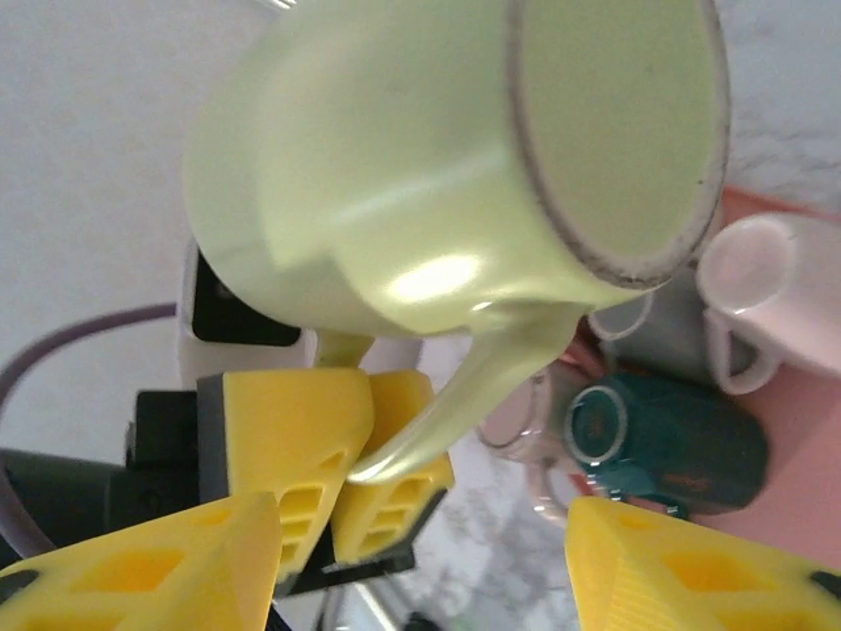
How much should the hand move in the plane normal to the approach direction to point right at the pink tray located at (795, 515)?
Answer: Right by 220 mm, then down by 160 mm
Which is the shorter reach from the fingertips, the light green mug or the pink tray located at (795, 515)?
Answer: The light green mug
